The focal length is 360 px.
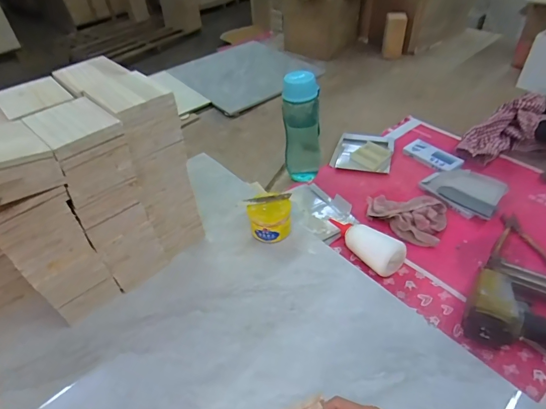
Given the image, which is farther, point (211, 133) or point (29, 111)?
point (211, 133)

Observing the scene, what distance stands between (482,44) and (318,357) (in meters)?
1.32

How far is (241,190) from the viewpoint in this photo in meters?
0.78

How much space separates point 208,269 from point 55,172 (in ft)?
0.97

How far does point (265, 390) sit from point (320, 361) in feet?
0.28

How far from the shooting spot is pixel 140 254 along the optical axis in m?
0.59

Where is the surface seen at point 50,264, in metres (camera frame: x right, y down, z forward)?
(-0.305, 0.083, 0.490)

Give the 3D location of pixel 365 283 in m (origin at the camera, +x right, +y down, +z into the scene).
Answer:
(0.151, 0.131, 0.597)

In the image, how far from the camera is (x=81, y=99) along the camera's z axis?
1.671 ft

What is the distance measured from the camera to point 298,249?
0.65 meters

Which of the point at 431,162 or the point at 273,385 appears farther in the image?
the point at 431,162

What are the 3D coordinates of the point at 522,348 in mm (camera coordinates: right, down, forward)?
(349, 202, 510)

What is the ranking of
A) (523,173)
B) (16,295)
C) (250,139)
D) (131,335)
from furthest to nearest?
(250,139), (523,173), (16,295), (131,335)

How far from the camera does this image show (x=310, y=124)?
0.81 m

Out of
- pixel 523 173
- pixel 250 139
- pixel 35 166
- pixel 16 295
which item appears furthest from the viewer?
pixel 250 139

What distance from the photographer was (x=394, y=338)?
20.74 inches

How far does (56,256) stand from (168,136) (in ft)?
0.75

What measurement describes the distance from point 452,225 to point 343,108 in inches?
22.99

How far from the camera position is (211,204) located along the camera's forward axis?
0.75 m

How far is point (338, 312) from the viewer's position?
22.10 inches

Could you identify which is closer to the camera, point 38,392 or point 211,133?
point 38,392

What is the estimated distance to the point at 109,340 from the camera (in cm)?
54.2

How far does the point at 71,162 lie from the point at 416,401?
527mm
